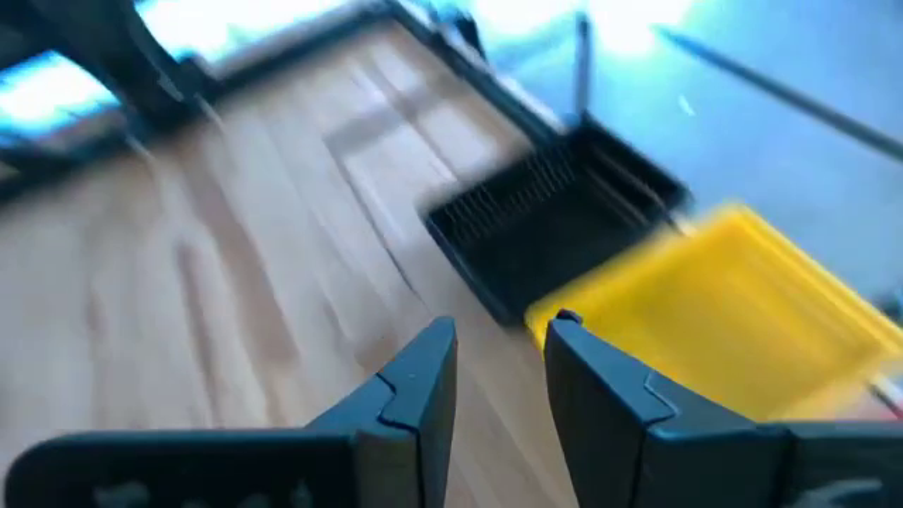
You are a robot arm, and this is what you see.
> Please tell me whether the yellow basket at [713, 302] or the black basket at [534, 226] is farther from the camera.
black basket
> Before I do anything, I need to know how wide the black basket at [534, 226] is. Use millimeters.
103
> Can you measure the yellow basket at [713, 302] to the black basket at [534, 226], in millimeters?
142
